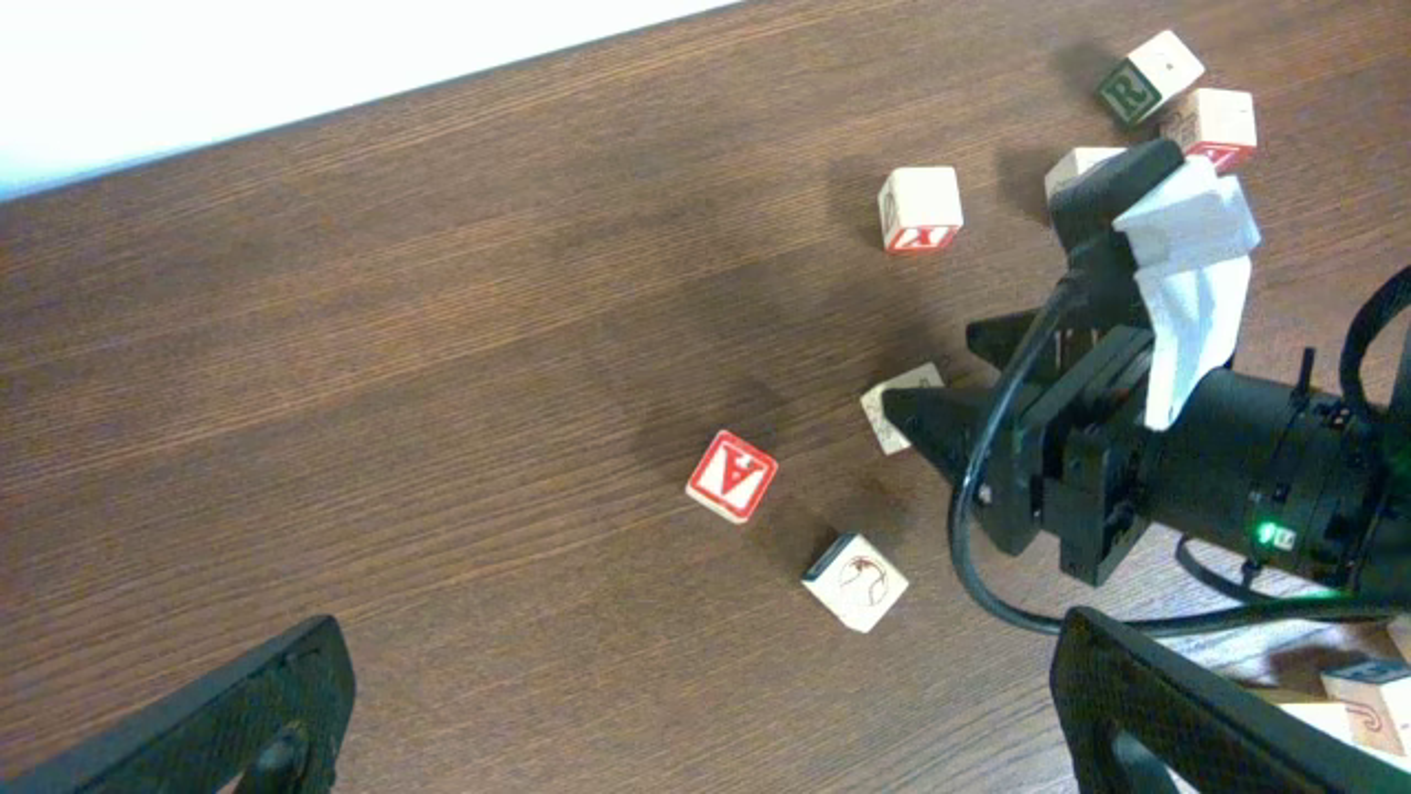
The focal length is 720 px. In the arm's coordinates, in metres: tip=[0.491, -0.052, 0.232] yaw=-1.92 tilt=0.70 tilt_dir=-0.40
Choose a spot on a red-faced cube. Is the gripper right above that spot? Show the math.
Red-faced cube: at (733, 477)
Going straight down, the gripper lands at: (683, 600)
Gap right in the picture ≈ 0.020 m
Gap up in the picture ≈ 0.052 m
Picture right, in the arm's axes = (cos(yaw), sin(yaw)) = (cos(-1.92), sin(-1.92)) = (-0.342, -0.940)
Picture up, in the arm's axes = (-sin(yaw), cos(yaw)) = (0.940, -0.342)
Move = gap right × picture right + gap up × picture up = 0.020 × (-0.342, -0.940) + 0.052 × (0.940, -0.342) = (0.042, -0.037) m
New position = tip + move = (0.491, -0.052) + (0.042, -0.037) = (0.533, -0.089) m
Distance to move = √(0.042² + (-0.037)²) = 0.056 m
Lined up (within 0.02 m)? 0.056 ≥ 0.02, so no
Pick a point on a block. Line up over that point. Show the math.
Block: at (854, 581)
Going straight down, the gripper lands at: (683, 600)
Gap right in the picture ≈ 0.072 m
Gap up in the picture ≈ 0.009 m
Picture right, in the arm's axes = (cos(yaw), sin(yaw)) = (cos(-1.92), sin(-1.92)) = (-0.342, -0.940)
Picture up, in the arm's axes = (-sin(yaw), cos(yaw)) = (0.940, -0.342)
Move = gap right × picture right + gap up × picture up = 0.072 × (-0.342, -0.940) + 0.009 × (0.940, -0.342) = (-0.016, -0.071) m
New position = tip + move = (0.491, -0.052) + (-0.016, -0.071) = (0.475, -0.123) m
Distance to move = √((-0.016)² + (-0.071)²) = 0.073 m
Lined up before moving (within 0.02 m)? 0.073 ≥ 0.02, so no
